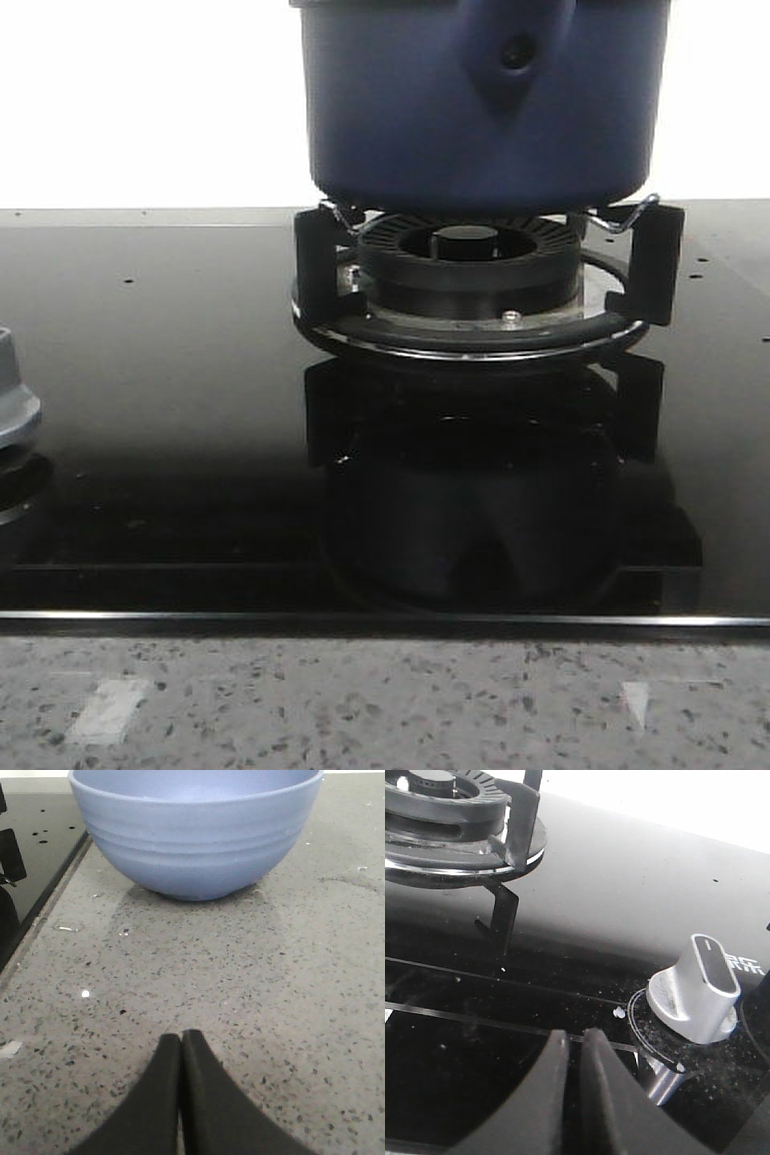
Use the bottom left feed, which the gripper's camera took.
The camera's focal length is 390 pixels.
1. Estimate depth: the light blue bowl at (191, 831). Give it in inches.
~7.4 in.
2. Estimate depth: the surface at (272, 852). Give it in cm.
~21.7 cm.
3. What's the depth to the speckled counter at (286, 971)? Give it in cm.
~20.0 cm.
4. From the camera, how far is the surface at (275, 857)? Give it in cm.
~22.3 cm.
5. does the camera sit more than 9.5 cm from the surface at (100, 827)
Yes.
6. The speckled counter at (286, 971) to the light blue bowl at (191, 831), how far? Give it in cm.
~8.4 cm.
